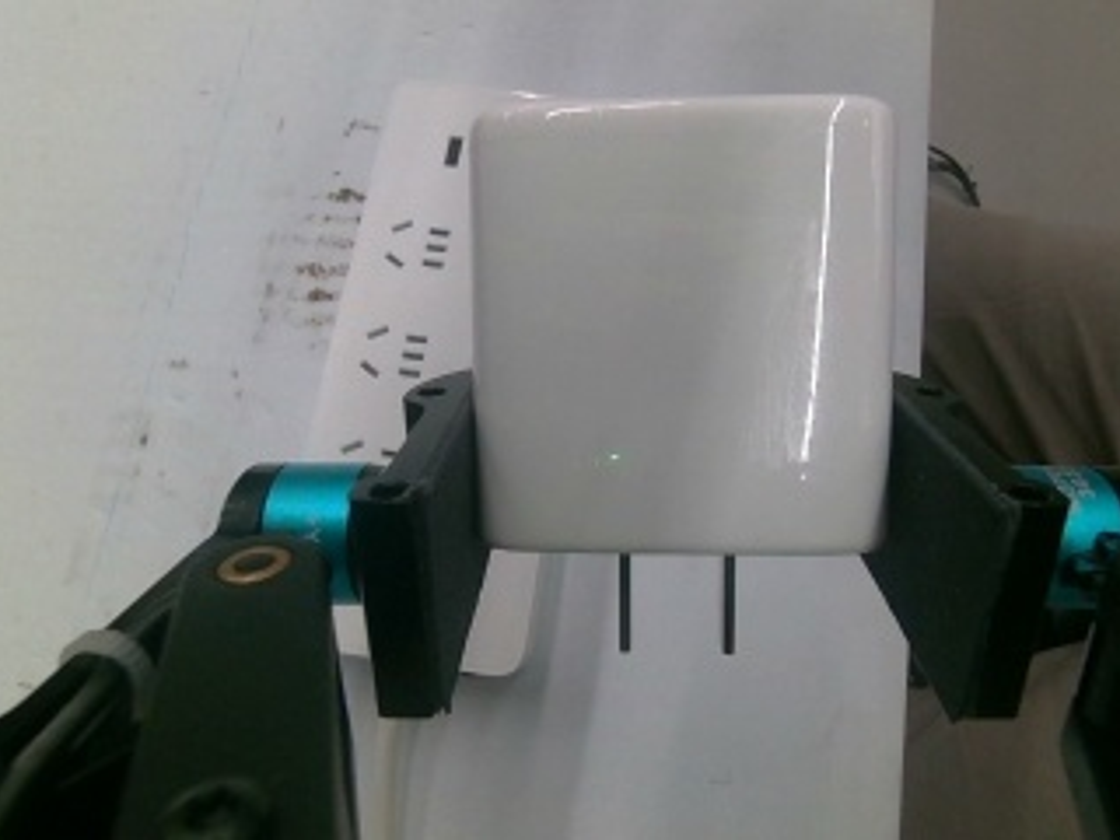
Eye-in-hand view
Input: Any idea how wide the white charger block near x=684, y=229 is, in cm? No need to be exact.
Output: About 5 centimeters, judging by the image.
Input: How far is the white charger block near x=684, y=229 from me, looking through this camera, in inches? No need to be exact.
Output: 4 inches from the camera.
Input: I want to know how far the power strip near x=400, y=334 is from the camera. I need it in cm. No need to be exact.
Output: The depth is 27 centimeters.
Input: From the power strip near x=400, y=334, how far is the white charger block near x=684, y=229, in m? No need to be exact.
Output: Somewhere around 0.20 meters.
